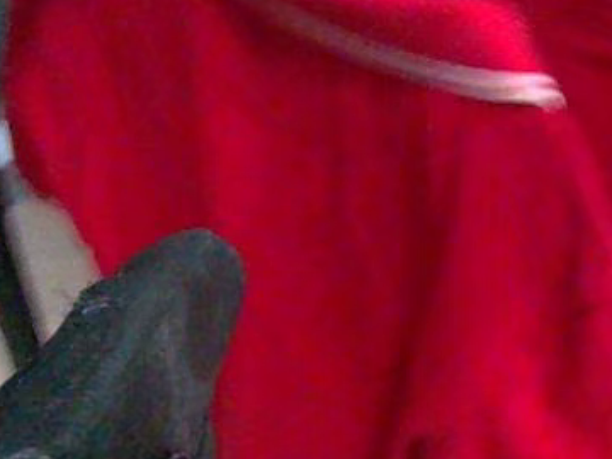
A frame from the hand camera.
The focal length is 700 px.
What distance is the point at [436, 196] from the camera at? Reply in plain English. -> Relative to the camera, the point at [436, 196] sits at a depth of 25.1 cm.
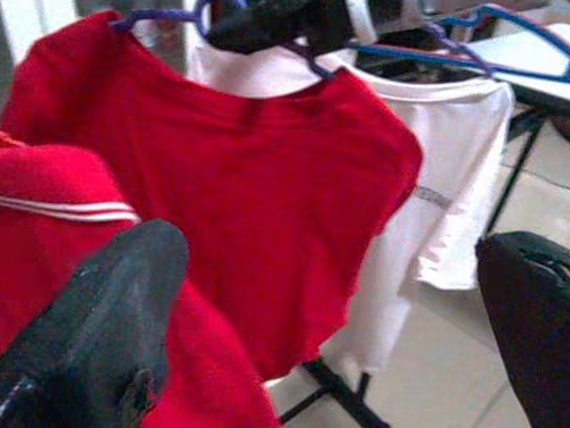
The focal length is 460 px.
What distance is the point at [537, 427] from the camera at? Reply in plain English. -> Relative to the camera, the point at [537, 427] sits at a depth of 7.6 cm.
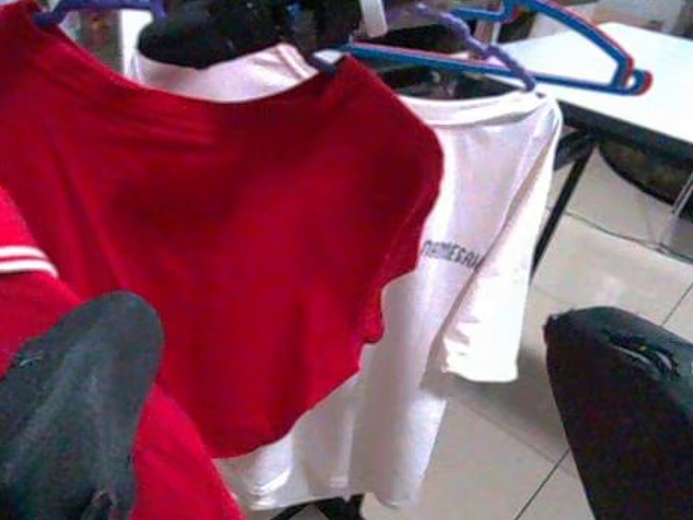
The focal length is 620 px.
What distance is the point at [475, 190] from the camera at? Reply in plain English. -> Relative to the camera, the point at [475, 190] sits at a depth of 55.8 cm.
